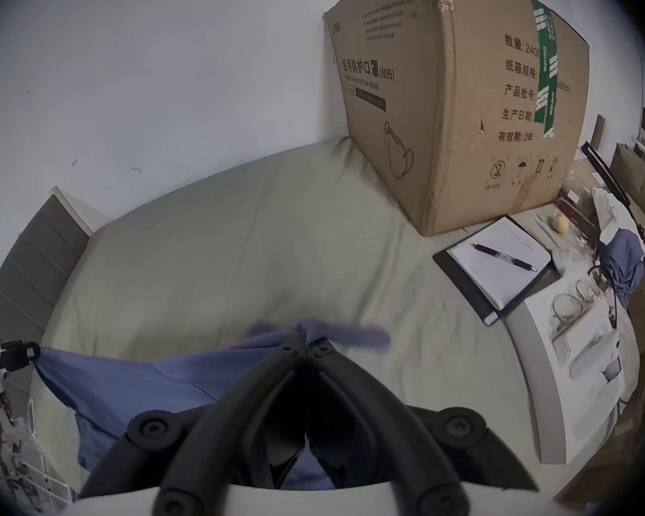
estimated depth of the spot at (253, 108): 65 centimetres
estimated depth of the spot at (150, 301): 41 centimetres
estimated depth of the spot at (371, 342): 31 centimetres
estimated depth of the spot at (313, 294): 37 centimetres
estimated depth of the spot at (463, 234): 40 centimetres
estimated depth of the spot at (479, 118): 23 centimetres
